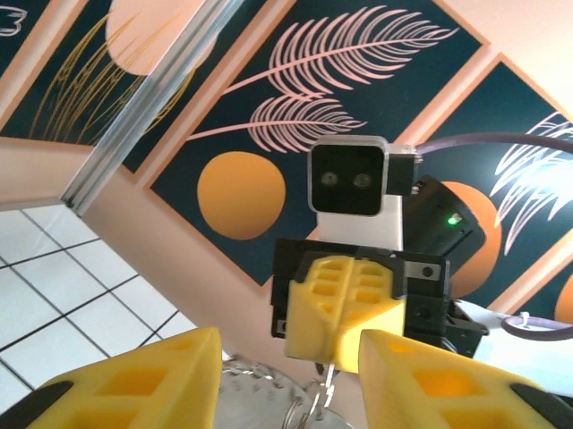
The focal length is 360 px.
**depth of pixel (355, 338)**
132 mm

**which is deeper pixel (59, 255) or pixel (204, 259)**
pixel (204, 259)

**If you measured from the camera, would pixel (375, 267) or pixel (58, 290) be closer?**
pixel (375, 267)

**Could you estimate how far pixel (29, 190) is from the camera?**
614 mm

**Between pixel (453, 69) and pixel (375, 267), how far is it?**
597 mm

